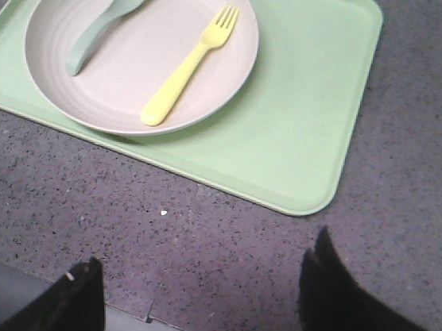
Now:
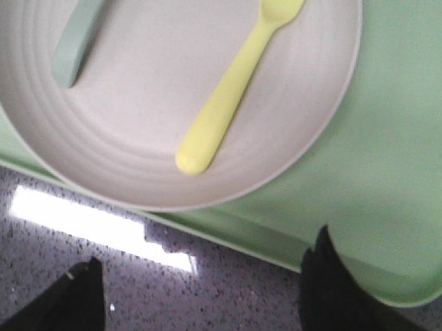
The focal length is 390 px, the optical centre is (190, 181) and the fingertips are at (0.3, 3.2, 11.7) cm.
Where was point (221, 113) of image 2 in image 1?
[170, 93]
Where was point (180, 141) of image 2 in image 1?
[144, 107]
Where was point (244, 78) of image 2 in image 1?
[187, 75]
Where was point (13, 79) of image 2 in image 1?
[40, 70]
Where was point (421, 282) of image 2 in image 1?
[311, 201]
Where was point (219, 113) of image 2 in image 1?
[169, 93]
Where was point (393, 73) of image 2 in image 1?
[287, 80]
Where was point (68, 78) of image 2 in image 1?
[75, 68]
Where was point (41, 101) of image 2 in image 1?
[55, 80]
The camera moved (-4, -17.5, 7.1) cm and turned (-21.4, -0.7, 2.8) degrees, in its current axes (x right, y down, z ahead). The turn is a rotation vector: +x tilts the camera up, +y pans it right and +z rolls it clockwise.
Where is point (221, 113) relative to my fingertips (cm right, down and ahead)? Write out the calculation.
Same point in image 1: (170, 93)
Lens distortion: small
Corrected for the turn = (170, 93) rotated by (21.4, 0.7, -2.8) degrees = (163, -82)
Disparity in y = -82 - 113 = -195 px
Pixels from centre = -82 - 181 = -263 px
Depth = (focal length · move down - pixels from centre · move ahead) / disparity = (390 · (-17.5) - (-263) · 7.1) / (-195) = (-6825 - (-1867.3)) / (-195) = -4957.7 / (-195) = 25.4 cm
Right of the camera = (x - centre x) · depth / focal length = (221 - 190) · 25.4 / 390 = 2.0 cm
Down from the camera = (y - centre y) · depth / focal length = (113 - 181) · 25.4 / 390 = -4.4 cm
From the fingertips = (right, down, depth) - fingertips = (2.0, -4.4, 25.4) - (0.3, 3.2, 11.7) = (1.7, -7.6, 13.7) cm
Between the fingers? no
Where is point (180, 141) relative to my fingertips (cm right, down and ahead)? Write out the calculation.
Same point in image 1: (144, 107)
Lens distortion: small
Corrected for the turn = (144, 107) rotated by (21.4, 0.7, -2.8) degrees = (134, -61)
Disparity in y = -61 - 141 = -202 px
Pixels from centre = -61 - 181 = -242 px
Depth = (focal length · move down - pixels from centre · move ahead) / disparity = (390 · (-17.5) - (-242) · 7.1) / (-202) = (-6825 - (-1718.2)) / (-202) = -5106.8 / (-202) = 25.3 cm
Right of the camera = (x - centre x) · depth / focal length = (180 - 190) · 25.3 / 390 = -0.6 cm
Down from the camera = (y - centre y) · depth / focal length = (141 - 181) · 25.3 / 390 = -2.6 cm
From the fingertips = (right, down, depth) - fingertips = (-0.6, -2.6, 25.3) - (0.3, 3.2, 11.7) = (-0.9, -5.8, 13.6) cm
Between the fingers? no
